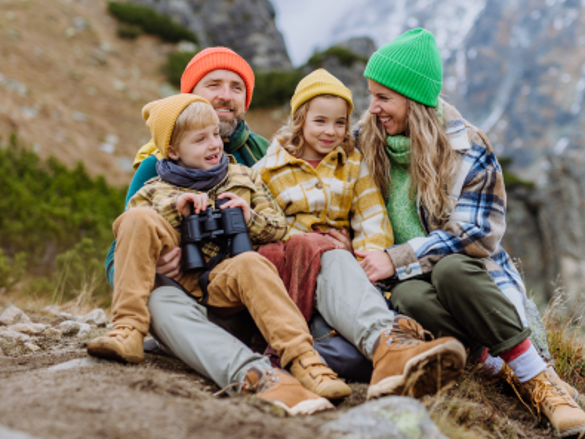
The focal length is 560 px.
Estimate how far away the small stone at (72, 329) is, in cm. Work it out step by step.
Edges: (58, 328), (89, 328)
Physical size: about 22.6 cm
Size in pixels = 89 - 58 = 31 px
Distance = focal length * physical size / size in pixels = 560 * 22.6 / 31 = 408.3 cm
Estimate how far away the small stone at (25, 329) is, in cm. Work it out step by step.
Edges: (9, 326), (45, 330)
Physical size: about 25.4 cm
Size in pixels = sqrt((45 - 9)^2 + (330 - 326)^2) = 36 px
Distance = focal length * physical size / size in pixels = 560 * 25.4 / 36 = 395.1 cm
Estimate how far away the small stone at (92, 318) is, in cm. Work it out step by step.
Edges: (81, 319), (107, 319)
Physical size: about 20.7 cm
Size in pixels = 107 - 81 = 26 px
Distance = focal length * physical size / size in pixels = 560 * 20.7 / 26 = 445.8 cm
